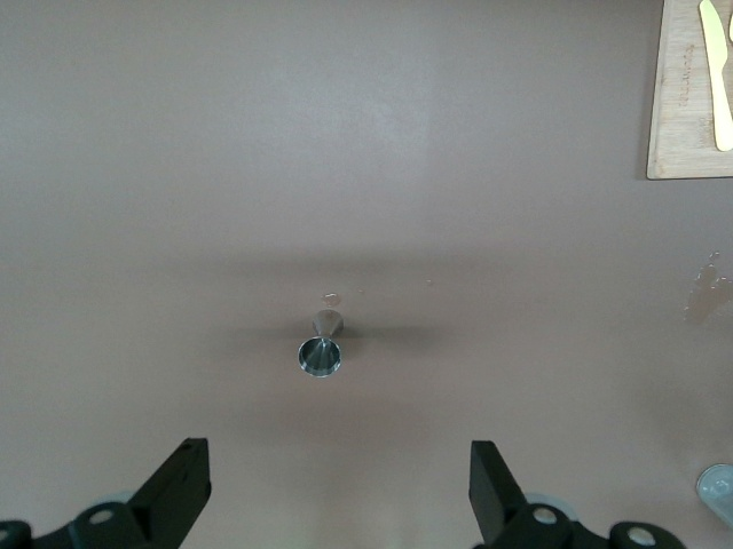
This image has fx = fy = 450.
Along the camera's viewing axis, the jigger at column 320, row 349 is 50.2 centimetres out.
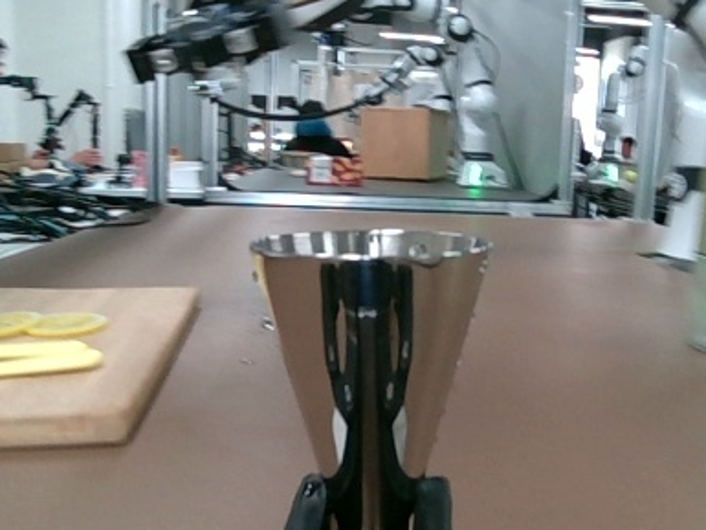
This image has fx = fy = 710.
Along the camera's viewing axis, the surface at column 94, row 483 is 34.7 centimetres out.
